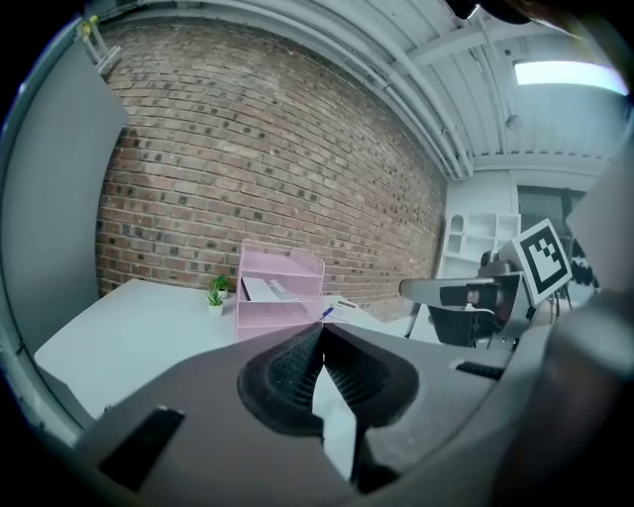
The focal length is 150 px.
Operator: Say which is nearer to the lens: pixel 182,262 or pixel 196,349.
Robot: pixel 196,349
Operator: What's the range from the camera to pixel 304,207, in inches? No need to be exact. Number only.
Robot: 31
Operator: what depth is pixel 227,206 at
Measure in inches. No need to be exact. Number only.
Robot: 24
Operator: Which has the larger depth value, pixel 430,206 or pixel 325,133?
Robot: pixel 430,206
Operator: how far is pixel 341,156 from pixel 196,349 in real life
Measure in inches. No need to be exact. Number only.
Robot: 45
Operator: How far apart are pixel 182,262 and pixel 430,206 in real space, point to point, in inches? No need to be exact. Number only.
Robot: 94
